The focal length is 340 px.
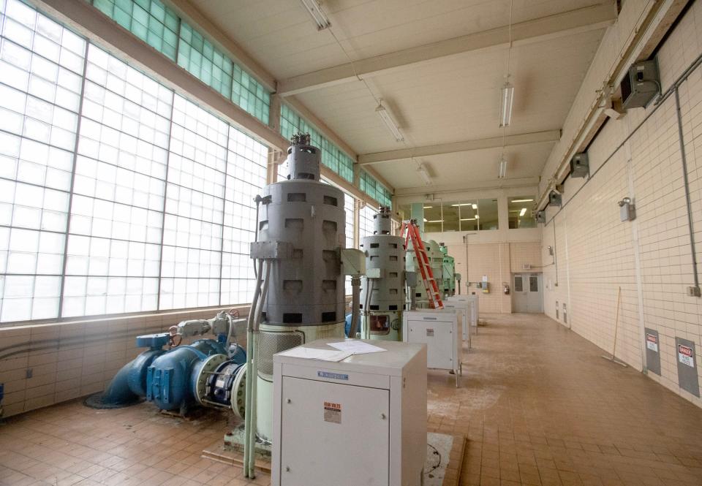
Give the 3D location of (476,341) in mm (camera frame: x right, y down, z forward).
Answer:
(3167, 2493, 8523)

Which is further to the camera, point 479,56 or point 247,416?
point 479,56

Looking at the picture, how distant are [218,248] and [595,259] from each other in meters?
8.50

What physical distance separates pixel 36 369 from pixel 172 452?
2112mm

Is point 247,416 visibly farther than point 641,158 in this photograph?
No

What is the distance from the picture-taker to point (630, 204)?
18.7 ft

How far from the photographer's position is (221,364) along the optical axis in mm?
3521

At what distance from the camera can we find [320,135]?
35.5 ft

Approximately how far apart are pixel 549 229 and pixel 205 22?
13.8 m

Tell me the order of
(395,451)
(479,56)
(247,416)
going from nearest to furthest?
(395,451) < (247,416) < (479,56)

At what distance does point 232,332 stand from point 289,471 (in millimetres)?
2856

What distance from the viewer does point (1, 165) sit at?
3.63 meters

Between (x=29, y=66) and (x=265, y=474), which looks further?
(x=29, y=66)

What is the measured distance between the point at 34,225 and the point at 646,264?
27.4 feet

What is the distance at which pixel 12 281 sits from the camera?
146 inches

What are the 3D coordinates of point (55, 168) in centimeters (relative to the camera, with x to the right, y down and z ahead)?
(-358, -91, 410)

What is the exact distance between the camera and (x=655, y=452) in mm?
2924

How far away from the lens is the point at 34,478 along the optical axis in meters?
2.45

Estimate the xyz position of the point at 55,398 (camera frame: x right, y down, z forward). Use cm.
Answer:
(-337, 177, 384)

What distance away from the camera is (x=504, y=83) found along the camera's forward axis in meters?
7.36

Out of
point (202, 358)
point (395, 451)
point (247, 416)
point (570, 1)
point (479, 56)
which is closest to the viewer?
point (395, 451)

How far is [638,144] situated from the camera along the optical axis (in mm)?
5418

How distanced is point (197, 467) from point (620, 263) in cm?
740
